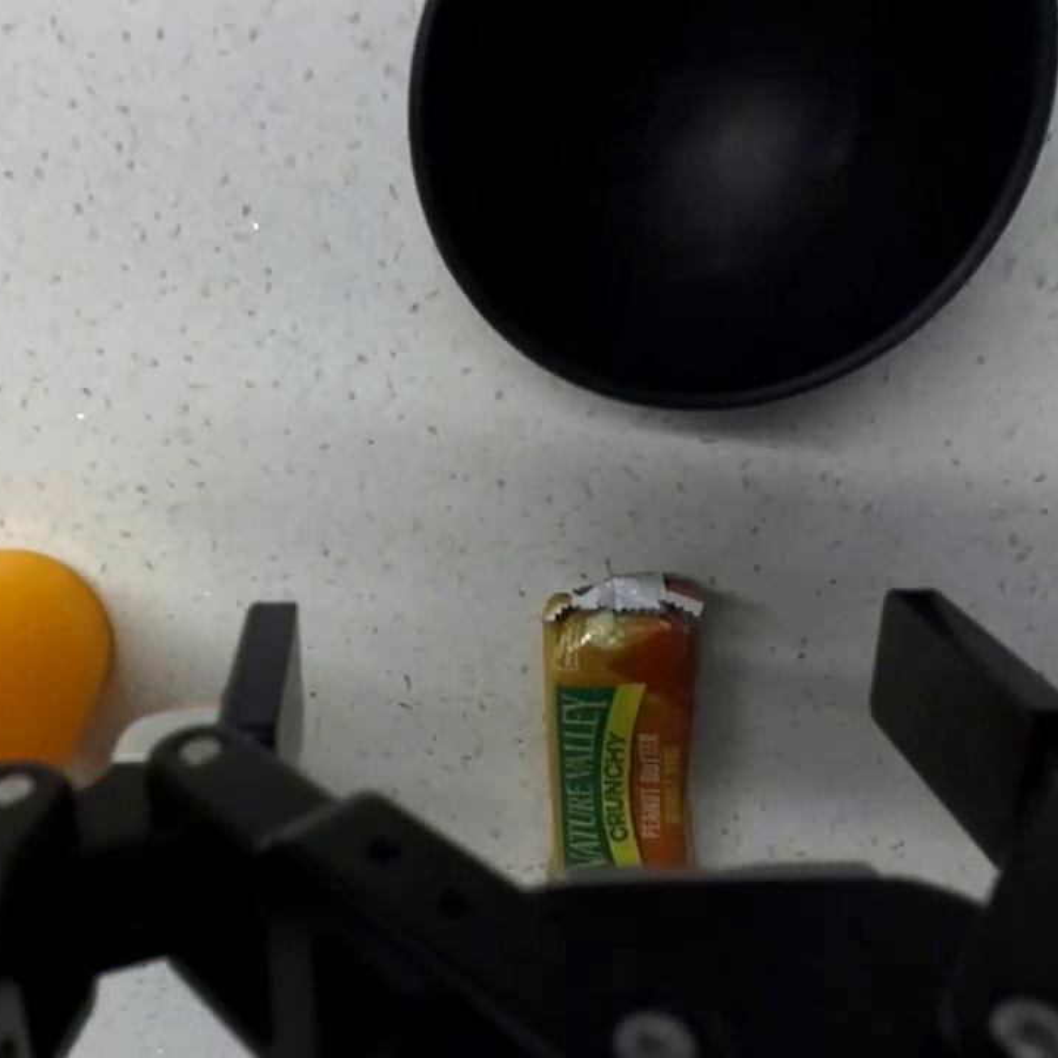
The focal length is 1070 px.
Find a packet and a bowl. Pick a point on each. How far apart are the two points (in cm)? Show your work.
Packet: pixel (622, 735), depth ≈ 29.9 cm
Bowl: pixel (729, 191), depth ≈ 26.5 cm
Gap across the image ≈ 14.3 cm
Depth gap = 29.9 - 26.5 = 3.4 cm
Straight-line distance = sqrt(gap across the image^2 + depth gap^2) = sqrt(14.3^2 + 3.4^2) = 14.7 cm
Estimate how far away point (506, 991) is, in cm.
7.4
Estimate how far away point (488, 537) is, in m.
0.31
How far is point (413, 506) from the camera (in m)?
0.31
